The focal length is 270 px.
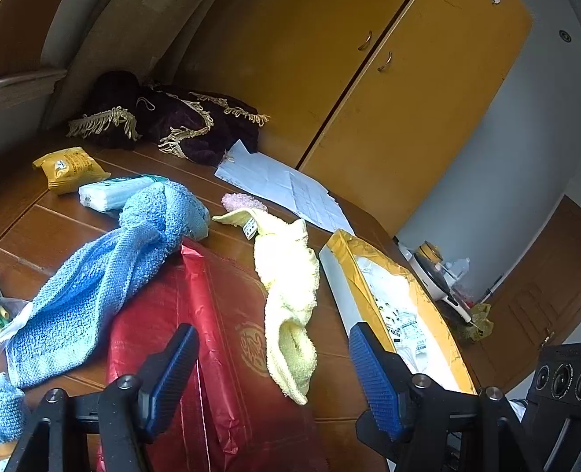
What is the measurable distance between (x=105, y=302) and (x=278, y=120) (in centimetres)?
61.3

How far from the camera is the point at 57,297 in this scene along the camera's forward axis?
4.15 inches

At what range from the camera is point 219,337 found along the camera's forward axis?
0.14m

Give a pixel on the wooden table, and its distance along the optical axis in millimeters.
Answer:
(45, 227), 150 millimeters

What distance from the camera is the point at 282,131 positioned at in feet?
2.13

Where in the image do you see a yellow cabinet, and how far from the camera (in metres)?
[375, 77], 0.581 metres

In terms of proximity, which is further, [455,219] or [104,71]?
[455,219]

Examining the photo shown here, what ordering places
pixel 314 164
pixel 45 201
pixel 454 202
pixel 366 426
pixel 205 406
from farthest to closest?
pixel 454 202
pixel 314 164
pixel 45 201
pixel 205 406
pixel 366 426

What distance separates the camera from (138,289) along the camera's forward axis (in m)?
0.14

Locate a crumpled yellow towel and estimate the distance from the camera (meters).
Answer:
(287, 293), 0.217 meters

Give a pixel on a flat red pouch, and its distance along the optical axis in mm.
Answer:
(217, 390), 113 mm

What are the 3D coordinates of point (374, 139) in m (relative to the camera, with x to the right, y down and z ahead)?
(0.230, -0.262, 0.682)

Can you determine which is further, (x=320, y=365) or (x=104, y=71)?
(x=104, y=71)

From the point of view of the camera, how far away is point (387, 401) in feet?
0.22

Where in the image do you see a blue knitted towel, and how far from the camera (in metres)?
(111, 284), 0.121 metres

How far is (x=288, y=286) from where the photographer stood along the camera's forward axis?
0.728 ft

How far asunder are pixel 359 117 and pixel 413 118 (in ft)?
0.55

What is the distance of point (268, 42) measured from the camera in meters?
0.52

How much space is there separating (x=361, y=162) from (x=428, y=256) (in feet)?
3.18

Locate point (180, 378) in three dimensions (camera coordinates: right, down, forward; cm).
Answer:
(-3.8, 5.0, 8.0)

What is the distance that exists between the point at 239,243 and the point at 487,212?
80.08 inches

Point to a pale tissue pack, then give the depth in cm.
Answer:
(111,194), 17.8 cm

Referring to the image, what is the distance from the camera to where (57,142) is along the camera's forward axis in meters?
0.24
